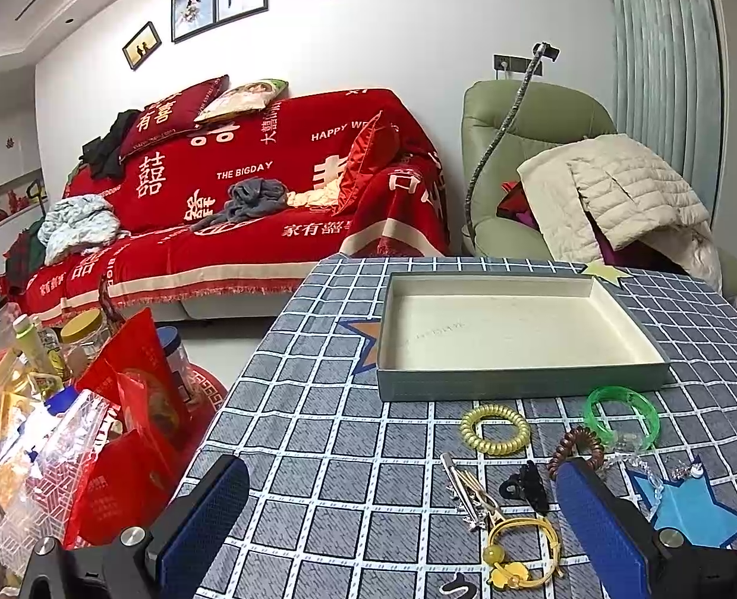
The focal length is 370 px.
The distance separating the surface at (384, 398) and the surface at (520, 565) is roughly 18 cm.
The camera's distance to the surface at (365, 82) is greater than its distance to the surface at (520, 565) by 152 cm.
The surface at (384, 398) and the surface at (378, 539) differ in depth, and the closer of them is the surface at (378, 539).
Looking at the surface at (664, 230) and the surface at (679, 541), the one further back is the surface at (664, 230).
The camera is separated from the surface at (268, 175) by 165 cm.
